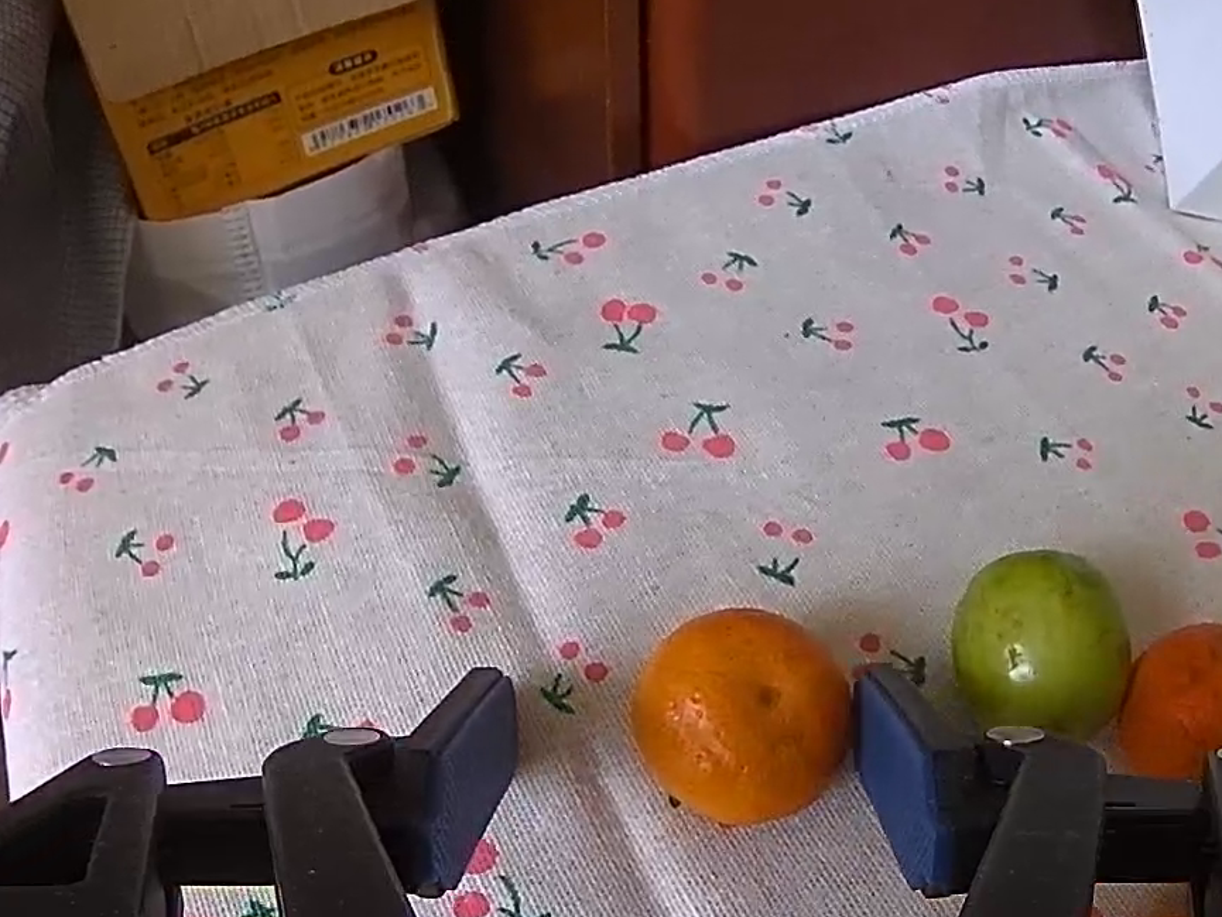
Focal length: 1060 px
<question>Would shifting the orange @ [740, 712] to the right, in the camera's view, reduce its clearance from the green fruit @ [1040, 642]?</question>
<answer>yes</answer>
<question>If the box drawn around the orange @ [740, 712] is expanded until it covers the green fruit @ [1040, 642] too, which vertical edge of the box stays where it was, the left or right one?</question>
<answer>left</answer>
